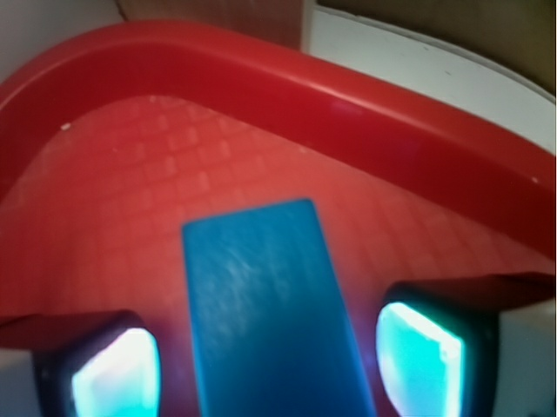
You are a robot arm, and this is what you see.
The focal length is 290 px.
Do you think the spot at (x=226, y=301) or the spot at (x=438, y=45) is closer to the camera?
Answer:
The spot at (x=226, y=301).
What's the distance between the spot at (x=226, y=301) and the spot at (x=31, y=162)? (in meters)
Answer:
0.080 meters.
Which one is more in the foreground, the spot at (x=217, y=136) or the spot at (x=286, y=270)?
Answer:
The spot at (x=286, y=270).
